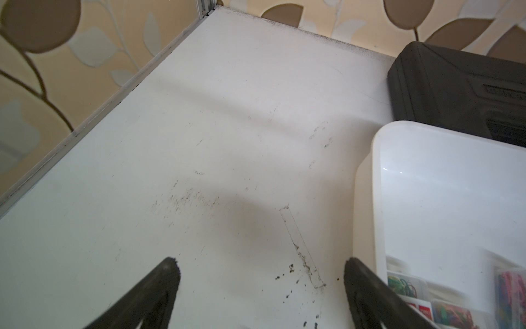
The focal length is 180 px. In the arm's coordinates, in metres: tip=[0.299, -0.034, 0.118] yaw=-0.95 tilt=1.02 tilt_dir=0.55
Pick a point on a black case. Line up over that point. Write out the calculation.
Black case: pixel (457, 90)
Spot straight below the gripper: (250, 275)
Offset right in the picture: about 0.267 m
Offset up in the picture: about 0.202 m
Picture right, in the arm's axes = (cos(yaw), sin(yaw)) = (cos(-0.95), sin(-0.95)) = (0.582, -0.813)
Picture up, in the arm's axes = (-sin(yaw), cos(yaw)) = (0.813, 0.582)
Move = offset right * picture right + offset up * picture up = 0.267 * (0.582, -0.813) + 0.202 * (0.813, 0.582) = (0.320, -0.100) m
Target = tip + move = (0.299, -0.034) + (0.320, -0.100) = (0.619, -0.134) m
Distance to move = sqrt(0.320^2 + (-0.100)^2) = 0.335 m
Already lined up (within 0.02 m)? 0.335 >= 0.02, so no
